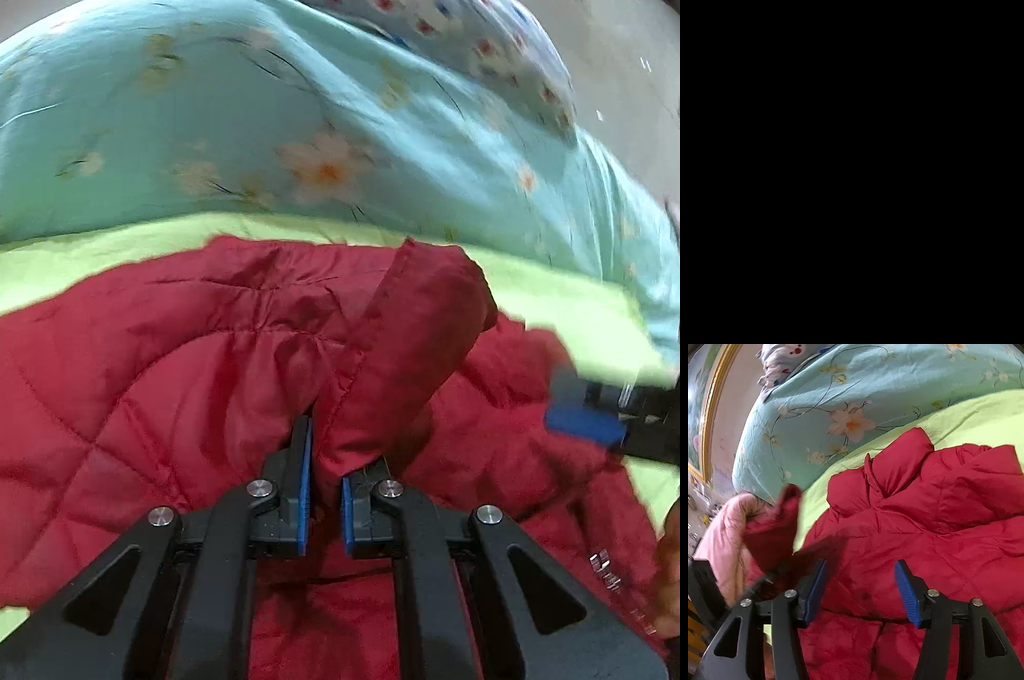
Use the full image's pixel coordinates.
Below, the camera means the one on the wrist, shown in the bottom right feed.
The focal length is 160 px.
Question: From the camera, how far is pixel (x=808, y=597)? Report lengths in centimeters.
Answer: The depth is 7.1 cm.

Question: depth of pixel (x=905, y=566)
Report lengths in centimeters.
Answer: 10.1 cm or so.

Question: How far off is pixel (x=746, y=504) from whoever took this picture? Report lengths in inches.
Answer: I'd estimate 23.9 in.

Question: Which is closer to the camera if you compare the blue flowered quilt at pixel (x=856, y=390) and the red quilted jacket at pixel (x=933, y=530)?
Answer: The red quilted jacket is the nearer one.

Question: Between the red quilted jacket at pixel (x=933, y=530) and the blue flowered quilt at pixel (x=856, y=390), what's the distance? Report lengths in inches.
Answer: Straight line: 12.1 in.

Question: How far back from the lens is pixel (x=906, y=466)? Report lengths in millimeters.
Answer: 246 mm from the camera.

